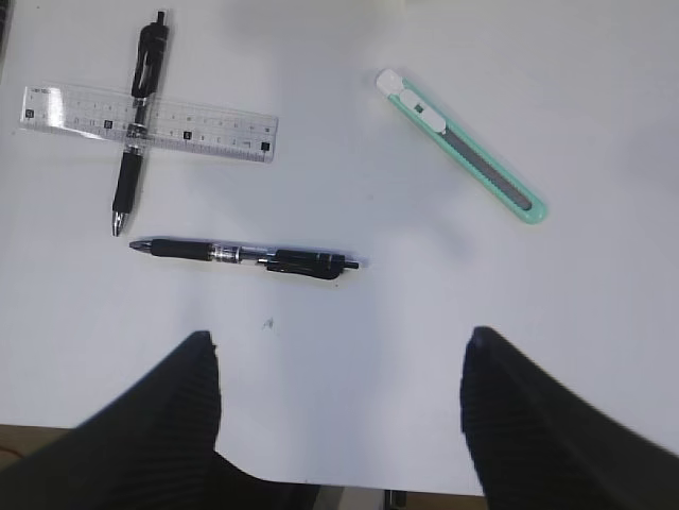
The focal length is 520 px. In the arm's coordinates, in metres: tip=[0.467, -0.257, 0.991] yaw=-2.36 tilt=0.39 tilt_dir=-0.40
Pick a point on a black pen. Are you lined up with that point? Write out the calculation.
Black pen: at (316, 265)
Spot straight below the gripper: (381, 254)
Error right in the picture ≈ -0.039 m
Error up in the picture ≈ -0.005 m
Picture right, in the arm's axes = (cos(yaw), sin(yaw)) = (cos(-2.36), sin(-2.36)) = (-0.710, -0.704)
Picture up, in the arm's axes = (-sin(yaw), cos(yaw)) = (0.704, -0.710)
Move = error right * picture right + error up * picture up = -0.039 * (-0.710, -0.704) + (-0.005) * (0.704, -0.710) = (0.024, 0.031) m
Target = tip + move = (0.467, -0.257) + (0.024, 0.031) = (0.491, -0.226) m
Length of the move = sqrt(0.024^2 + 0.031^2) = 0.039 m
Lined up (within 0.02 m)? 0.039 >= 0.02, so no
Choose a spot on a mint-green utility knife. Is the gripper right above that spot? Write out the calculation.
Mint-green utility knife: at (406, 98)
Spot straight below the gripper: (381, 254)
Error right in the picture ≈ 0.016 m
Error up in the picture ≈ 0.094 m
Picture right, in the arm's axes = (cos(yaw), sin(yaw)) = (cos(-2.36), sin(-2.36)) = (-0.710, -0.704)
Picture up, in the arm's axes = (-sin(yaw), cos(yaw)) = (0.704, -0.710)
Move = error right * picture right + error up * picture up = 0.016 * (-0.710, -0.704) + 0.094 * (0.704, -0.710) = (0.055, -0.078) m
Target = tip + move = (0.467, -0.257) + (0.055, -0.078) = (0.522, -0.335) m
Length of the move = sqrt(0.055^2 + (-0.078)^2) = 0.095 m
Lined up (within 0.02 m)? 0.095 >= 0.02, so no
